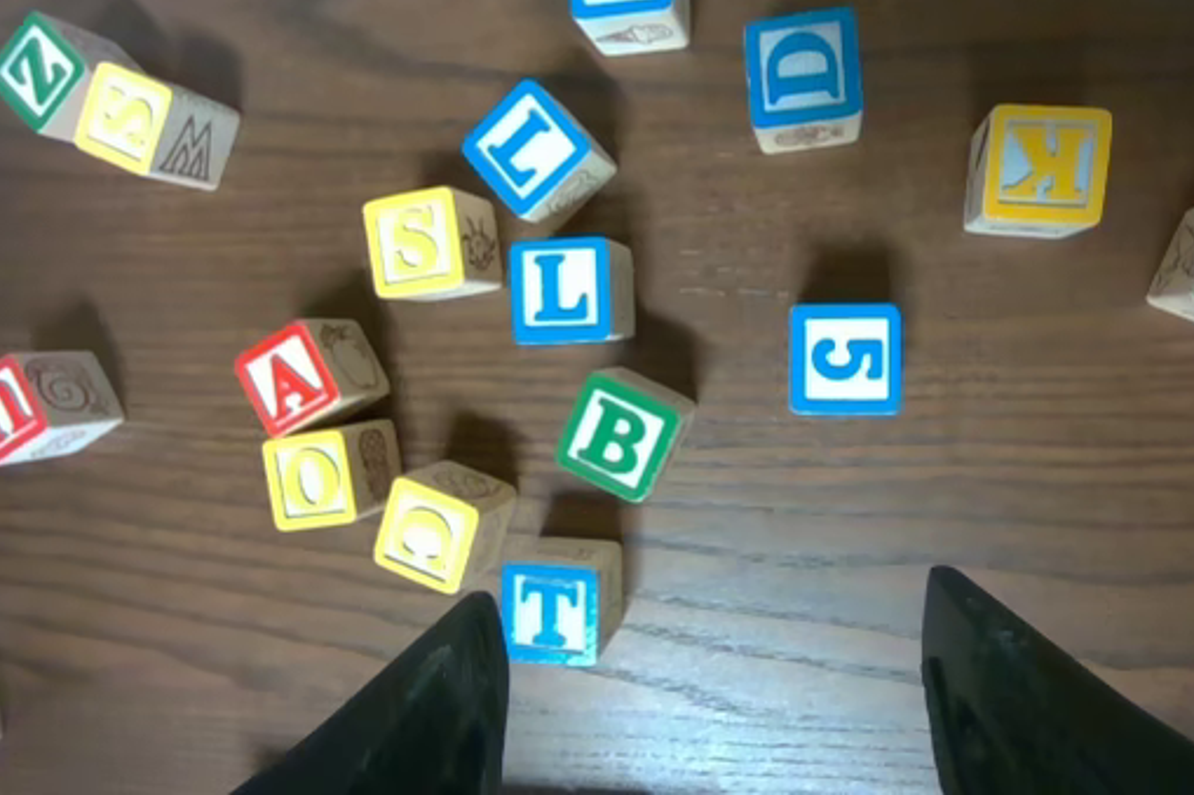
how wide the blue-rimmed cube located at (805, 90) is? I need it in centimetres.
Best guess: 3.0 cm.
How wide is the blue-bordered cube located at (536, 153) where the fingers would close on it? I need it in centimetres.
I'd put it at 3.7 cm.
